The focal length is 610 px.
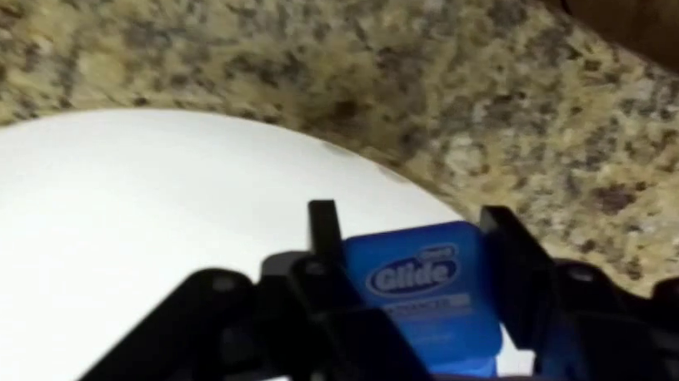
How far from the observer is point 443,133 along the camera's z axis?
0.893 feet

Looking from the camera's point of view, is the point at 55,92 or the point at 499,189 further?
the point at 499,189

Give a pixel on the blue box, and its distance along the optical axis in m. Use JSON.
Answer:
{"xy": [422, 293], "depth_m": 0.152}

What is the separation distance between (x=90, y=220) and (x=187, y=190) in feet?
0.147

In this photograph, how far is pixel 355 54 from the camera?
26.1cm

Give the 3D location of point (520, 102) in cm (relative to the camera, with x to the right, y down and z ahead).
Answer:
(7.9, -3.9, 27.3)

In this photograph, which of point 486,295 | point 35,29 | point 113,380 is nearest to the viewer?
point 113,380

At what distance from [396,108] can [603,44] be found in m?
0.095

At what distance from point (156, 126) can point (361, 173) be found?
9.2 cm

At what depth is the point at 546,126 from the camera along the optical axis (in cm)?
27.7

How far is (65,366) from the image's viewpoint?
276 millimetres

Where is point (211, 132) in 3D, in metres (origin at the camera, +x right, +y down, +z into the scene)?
(-0.055, -0.025, 0.260)

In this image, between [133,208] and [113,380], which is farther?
[133,208]

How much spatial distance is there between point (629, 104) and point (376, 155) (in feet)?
0.380

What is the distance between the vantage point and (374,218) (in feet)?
0.906

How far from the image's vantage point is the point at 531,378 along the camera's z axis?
102mm

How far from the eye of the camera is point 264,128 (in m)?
0.262

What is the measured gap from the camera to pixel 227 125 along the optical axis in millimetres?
260
